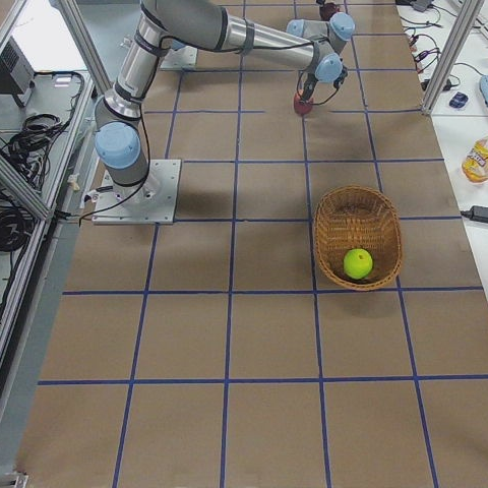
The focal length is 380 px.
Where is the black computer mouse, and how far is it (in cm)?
(460, 100), 152.2 cm
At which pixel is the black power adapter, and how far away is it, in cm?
(485, 215), 125.6 cm
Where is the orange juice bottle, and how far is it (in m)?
(485, 159), 1.263 m
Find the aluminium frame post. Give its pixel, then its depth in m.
(467, 19), 1.101 m
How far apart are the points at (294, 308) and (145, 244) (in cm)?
48.9
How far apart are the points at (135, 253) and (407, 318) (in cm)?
80.1
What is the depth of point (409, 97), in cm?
145.2
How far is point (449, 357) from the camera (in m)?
0.969
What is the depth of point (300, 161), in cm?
130.2
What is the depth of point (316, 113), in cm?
140.7
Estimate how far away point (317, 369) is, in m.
0.956
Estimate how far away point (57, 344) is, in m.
0.990
